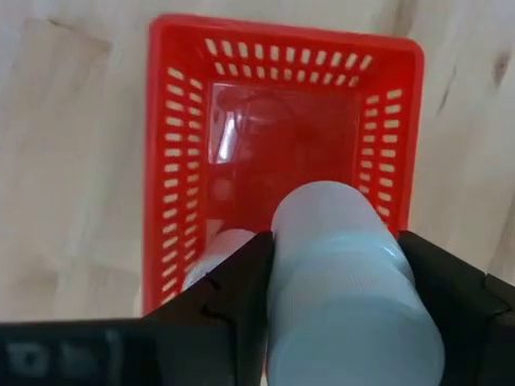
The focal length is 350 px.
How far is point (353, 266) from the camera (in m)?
0.073
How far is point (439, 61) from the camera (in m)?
0.206
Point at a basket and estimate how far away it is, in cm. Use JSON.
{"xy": [284, 102], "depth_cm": 19.8}
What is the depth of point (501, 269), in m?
0.227
